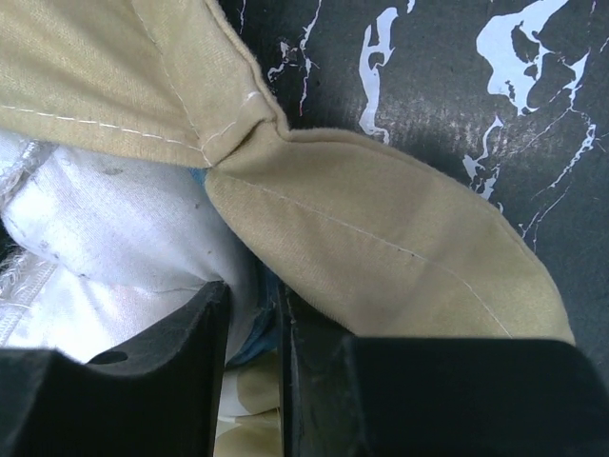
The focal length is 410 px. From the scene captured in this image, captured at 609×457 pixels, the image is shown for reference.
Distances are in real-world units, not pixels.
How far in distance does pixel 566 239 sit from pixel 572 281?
0.059 feet

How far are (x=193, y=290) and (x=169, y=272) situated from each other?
0.035 feet

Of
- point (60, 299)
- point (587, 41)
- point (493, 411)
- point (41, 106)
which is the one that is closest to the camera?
point (493, 411)

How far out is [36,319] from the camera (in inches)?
4.73

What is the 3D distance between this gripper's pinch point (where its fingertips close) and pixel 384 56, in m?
0.113

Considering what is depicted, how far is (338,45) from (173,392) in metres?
0.165

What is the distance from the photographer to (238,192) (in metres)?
0.095

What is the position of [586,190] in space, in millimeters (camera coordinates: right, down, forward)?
(112, -15, 172)

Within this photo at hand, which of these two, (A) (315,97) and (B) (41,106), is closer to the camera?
(B) (41,106)

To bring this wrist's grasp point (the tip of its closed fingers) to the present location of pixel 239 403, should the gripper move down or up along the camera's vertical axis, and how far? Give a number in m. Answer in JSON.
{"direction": "down", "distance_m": 0.055}

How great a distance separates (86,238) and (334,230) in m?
0.066

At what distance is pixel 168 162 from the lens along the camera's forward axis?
3.61 inches

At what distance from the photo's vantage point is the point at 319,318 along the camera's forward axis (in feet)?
0.328

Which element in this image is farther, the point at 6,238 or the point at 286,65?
the point at 286,65

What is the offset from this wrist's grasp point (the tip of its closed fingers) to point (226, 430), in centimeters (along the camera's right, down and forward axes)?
(-1.5, 6.9, 2.8)

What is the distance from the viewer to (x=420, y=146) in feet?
0.604

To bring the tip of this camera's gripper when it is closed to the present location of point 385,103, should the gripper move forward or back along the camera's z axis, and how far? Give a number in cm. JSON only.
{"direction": "forward", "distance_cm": 3.6}

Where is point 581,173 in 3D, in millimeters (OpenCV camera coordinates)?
(110, -22, 171)

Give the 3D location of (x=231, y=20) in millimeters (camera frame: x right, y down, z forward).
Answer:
(-35, -99, 194)

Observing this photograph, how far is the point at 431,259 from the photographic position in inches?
4.35

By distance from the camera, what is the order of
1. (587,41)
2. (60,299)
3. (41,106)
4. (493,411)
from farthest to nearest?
1. (587,41)
2. (60,299)
3. (41,106)
4. (493,411)

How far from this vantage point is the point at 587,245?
17.5cm

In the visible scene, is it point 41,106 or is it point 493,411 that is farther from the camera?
point 41,106

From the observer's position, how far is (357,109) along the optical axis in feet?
0.616

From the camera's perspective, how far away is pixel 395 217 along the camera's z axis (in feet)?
0.343

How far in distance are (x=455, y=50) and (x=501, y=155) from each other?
47 millimetres

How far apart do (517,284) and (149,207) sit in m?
0.106
